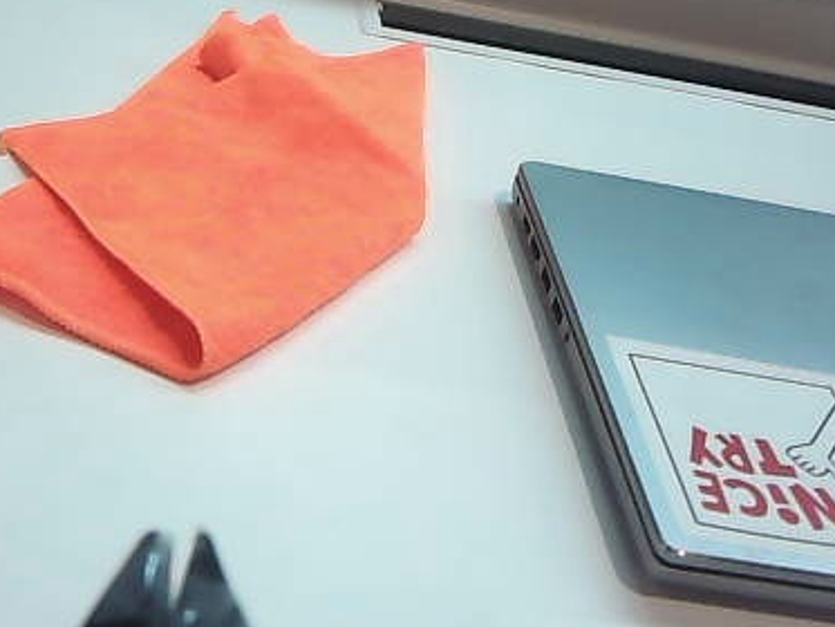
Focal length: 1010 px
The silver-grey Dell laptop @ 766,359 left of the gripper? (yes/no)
no
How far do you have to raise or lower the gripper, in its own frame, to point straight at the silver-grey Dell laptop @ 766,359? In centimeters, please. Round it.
down 17 cm
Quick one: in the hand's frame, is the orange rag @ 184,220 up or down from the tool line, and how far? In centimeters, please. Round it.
down 14 cm
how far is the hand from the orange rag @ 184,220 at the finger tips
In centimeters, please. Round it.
31 cm
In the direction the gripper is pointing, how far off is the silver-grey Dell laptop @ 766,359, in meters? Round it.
0.23 m
